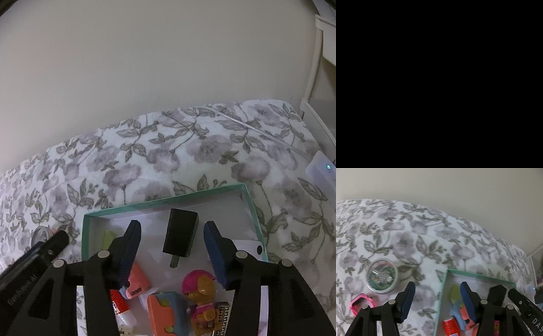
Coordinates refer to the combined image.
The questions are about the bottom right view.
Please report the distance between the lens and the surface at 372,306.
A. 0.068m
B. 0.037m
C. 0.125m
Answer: C.
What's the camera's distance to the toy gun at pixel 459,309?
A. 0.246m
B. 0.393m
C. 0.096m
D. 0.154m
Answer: D.
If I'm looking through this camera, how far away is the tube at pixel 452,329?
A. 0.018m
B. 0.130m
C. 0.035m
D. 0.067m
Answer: B.
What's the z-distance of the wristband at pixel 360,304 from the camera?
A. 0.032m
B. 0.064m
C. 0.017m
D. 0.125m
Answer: D.
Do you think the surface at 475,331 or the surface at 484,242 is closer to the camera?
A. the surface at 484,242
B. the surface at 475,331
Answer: B.
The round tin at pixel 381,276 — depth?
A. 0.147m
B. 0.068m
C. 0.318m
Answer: A.
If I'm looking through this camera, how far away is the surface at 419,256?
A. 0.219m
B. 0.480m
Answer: A.
